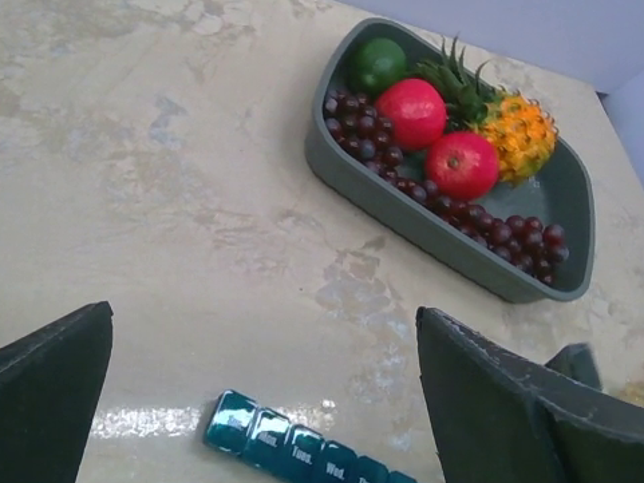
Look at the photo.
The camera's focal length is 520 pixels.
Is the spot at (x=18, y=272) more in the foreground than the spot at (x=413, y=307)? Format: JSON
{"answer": true}
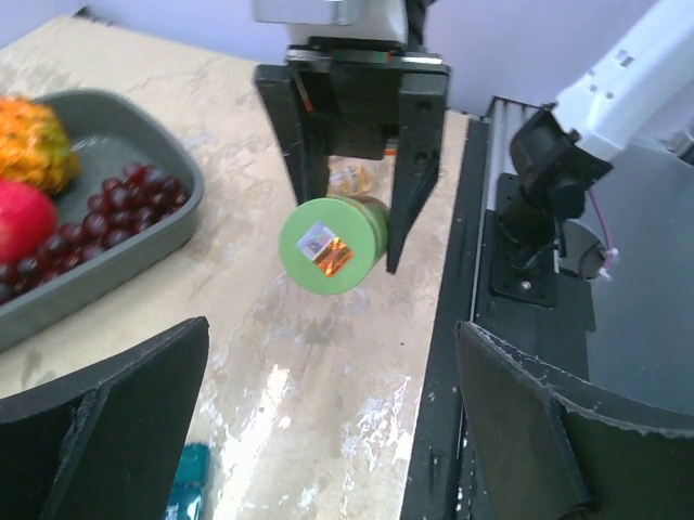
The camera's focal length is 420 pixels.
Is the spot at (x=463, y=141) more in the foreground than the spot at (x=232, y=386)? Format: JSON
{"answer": false}
